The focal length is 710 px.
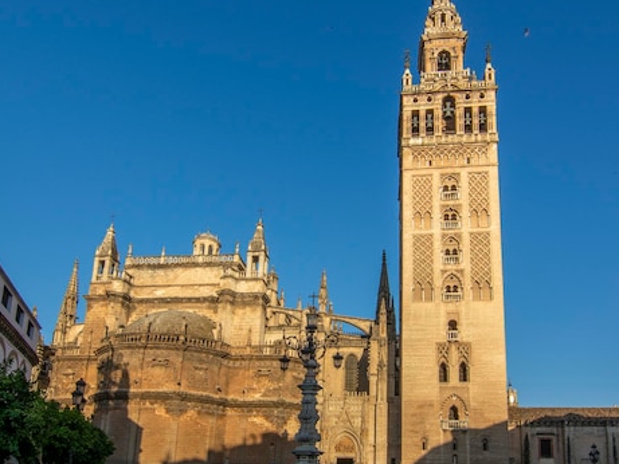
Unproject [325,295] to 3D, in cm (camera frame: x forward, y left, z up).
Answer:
(5975, -135, -532)

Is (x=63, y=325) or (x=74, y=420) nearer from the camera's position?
(x=74, y=420)

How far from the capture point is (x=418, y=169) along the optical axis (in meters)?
51.4

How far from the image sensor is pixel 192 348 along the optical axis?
49095 mm

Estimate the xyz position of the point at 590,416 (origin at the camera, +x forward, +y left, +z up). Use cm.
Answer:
(6166, -2410, -1584)

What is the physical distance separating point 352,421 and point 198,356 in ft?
38.3

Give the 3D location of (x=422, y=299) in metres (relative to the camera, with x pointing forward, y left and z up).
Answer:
(48.18, -7.59, -4.56)

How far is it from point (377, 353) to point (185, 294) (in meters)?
15.8

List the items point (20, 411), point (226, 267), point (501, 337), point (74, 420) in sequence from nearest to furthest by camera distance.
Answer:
point (20, 411) → point (74, 420) → point (501, 337) → point (226, 267)

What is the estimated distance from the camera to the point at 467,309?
47347mm

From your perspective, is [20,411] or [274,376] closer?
[20,411]

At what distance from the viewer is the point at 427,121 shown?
5369 centimetres

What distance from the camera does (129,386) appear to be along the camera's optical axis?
47849mm

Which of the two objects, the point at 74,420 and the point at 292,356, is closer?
the point at 74,420

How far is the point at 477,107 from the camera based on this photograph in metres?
52.1

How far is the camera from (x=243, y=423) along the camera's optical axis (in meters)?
50.6

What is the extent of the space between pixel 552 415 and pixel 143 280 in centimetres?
3679

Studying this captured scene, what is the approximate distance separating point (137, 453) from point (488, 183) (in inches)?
1166

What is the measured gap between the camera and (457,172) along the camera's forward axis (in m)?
50.7

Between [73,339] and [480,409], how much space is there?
33584mm

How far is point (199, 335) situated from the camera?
5024 centimetres

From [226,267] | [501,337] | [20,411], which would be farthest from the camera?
[226,267]

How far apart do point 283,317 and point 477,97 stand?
2286cm
